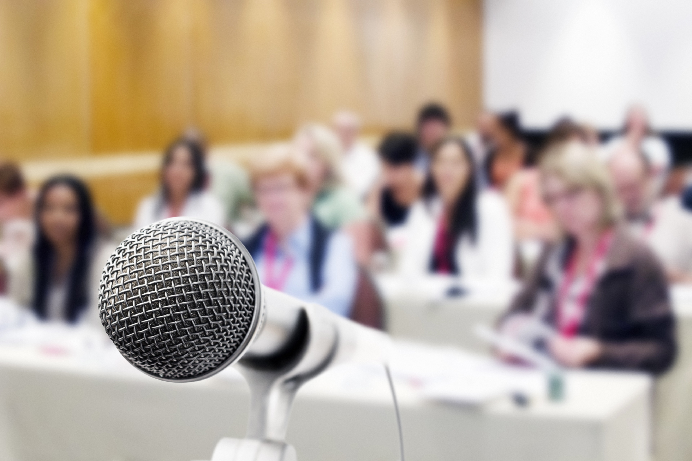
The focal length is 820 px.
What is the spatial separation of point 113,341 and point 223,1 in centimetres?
646

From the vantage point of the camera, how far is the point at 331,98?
8133mm

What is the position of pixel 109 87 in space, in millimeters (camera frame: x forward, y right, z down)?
(5676, -1636, -987)

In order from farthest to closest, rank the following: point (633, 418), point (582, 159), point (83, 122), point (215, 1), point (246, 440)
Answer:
1. point (215, 1)
2. point (83, 122)
3. point (582, 159)
4. point (633, 418)
5. point (246, 440)

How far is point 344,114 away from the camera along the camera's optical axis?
8.16 metres

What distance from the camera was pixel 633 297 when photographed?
2.69 metres

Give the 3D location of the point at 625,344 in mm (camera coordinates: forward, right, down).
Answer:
(2668, 909, 369)

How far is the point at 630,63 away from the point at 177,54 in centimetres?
533

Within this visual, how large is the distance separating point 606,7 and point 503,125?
4.05 meters

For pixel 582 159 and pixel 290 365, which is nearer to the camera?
pixel 290 365

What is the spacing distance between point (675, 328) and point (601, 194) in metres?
0.51

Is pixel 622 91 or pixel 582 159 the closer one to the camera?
pixel 582 159

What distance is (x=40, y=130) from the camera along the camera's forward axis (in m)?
5.17

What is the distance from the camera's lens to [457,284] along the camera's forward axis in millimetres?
3516

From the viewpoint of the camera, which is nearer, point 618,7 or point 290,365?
point 290,365

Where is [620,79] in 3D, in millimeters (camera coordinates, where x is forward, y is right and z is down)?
(9227, 3092, -1699)

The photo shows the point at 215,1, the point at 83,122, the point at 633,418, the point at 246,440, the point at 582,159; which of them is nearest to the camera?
the point at 246,440

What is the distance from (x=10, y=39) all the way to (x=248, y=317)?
195 inches

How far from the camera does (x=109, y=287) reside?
22.2 inches

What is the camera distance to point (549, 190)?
284cm

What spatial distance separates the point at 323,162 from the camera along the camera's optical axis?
448cm

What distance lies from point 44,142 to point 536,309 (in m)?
3.56

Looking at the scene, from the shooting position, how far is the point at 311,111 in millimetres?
7742
